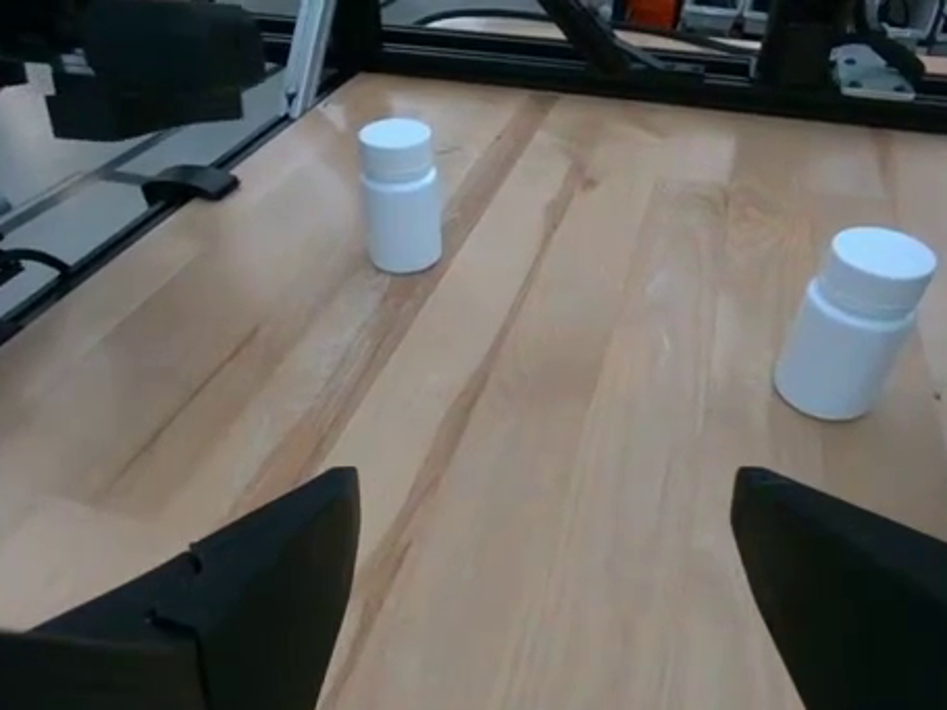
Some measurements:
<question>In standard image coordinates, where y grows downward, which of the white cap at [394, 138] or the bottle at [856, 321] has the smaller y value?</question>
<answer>The white cap</answer>
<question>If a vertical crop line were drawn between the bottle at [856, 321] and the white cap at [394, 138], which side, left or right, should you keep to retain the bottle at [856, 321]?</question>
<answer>Right</answer>
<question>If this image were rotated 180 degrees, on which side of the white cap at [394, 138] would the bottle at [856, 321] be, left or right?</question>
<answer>Left</answer>
